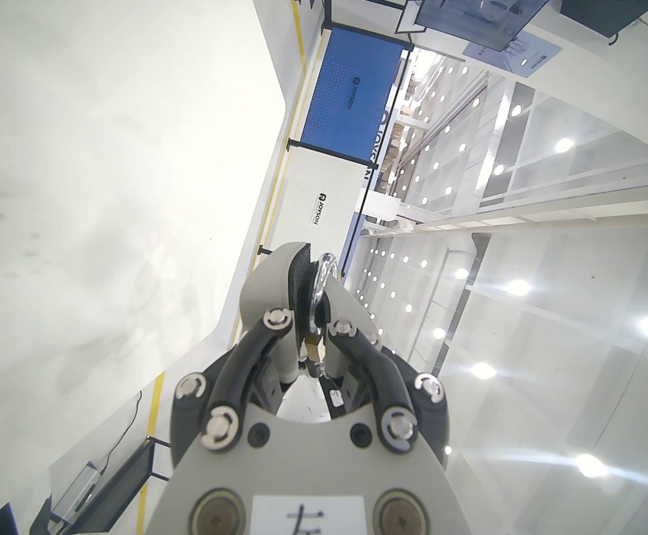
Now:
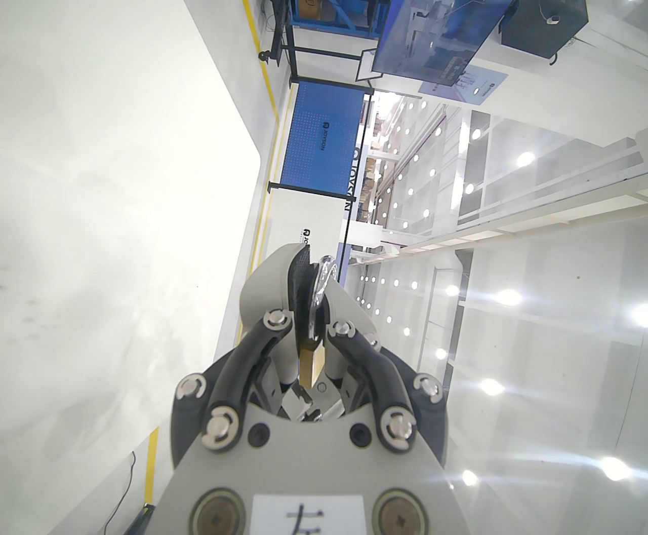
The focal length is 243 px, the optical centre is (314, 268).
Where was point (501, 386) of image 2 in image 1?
[493, 371]
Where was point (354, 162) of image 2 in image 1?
[381, 126]
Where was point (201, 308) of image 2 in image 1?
[213, 260]
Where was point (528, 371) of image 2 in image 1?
[522, 361]
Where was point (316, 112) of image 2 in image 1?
[346, 65]
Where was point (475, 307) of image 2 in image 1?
[482, 293]
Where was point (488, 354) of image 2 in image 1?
[486, 340]
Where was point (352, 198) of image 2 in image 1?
[374, 166]
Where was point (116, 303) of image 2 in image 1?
[128, 244]
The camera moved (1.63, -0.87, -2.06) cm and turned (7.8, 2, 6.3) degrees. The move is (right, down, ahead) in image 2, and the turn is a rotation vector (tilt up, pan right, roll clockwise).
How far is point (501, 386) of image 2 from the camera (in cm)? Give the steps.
Match in image 1: (493, 371)
Lens distortion: too large to triangulate
Depth ≈ 568.3 cm
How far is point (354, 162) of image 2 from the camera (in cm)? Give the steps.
Match in image 1: (381, 126)
Lens distortion: small
Without the rotation = (381, 126) rotated by (-7.8, -2, -6.3) degrees = (355, 163)
Parallax in x = 355 − 354 = 1 px, too small to triangulate
Depth ≈ 326.0 cm
